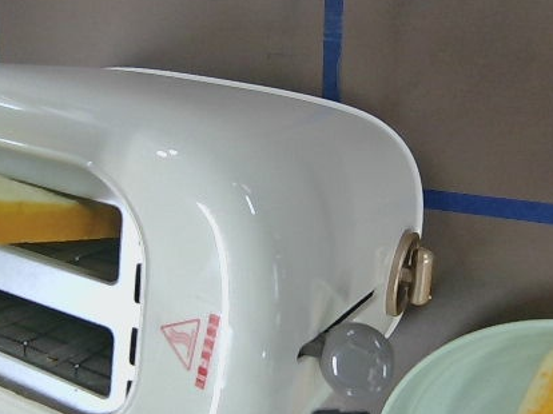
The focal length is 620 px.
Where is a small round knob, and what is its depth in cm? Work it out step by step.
Location: (355, 362)
Opposite edges: (357, 322), (357, 395)
Apparent span = 395 - 322 = 73 px
Actual span ~ 2.2 cm
Depth = focal length * actual span / apparent span = 620 * 2.2 / 73 = 18.7 cm
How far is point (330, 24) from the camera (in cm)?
31.5
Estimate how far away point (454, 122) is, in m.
0.30
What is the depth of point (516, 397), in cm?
32.0
